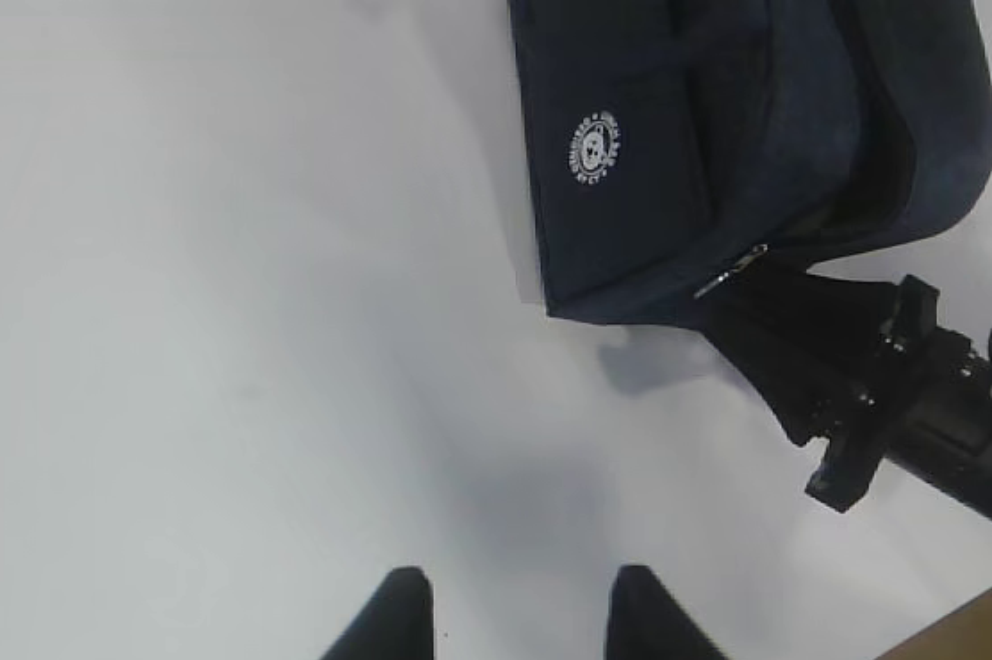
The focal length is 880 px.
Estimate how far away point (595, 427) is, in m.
0.47
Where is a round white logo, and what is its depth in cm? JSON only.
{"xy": [595, 143], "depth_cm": 38.6}
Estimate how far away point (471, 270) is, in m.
0.47
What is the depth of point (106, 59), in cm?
43.7
